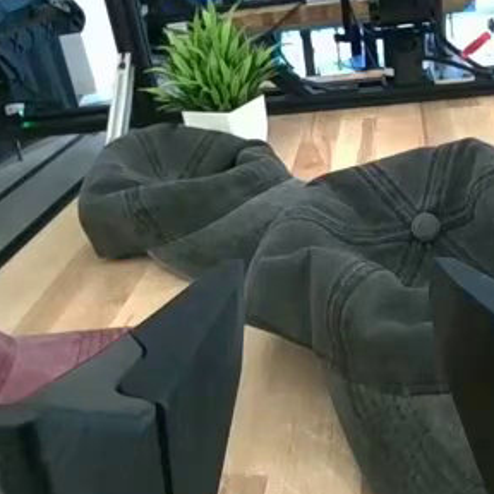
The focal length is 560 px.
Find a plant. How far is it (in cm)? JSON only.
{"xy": [216, 69], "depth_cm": 55.8}
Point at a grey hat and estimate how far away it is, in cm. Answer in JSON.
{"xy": [192, 198], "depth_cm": 42.2}
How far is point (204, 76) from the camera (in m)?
0.560
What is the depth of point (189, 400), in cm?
6.7
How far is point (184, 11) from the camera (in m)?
0.727
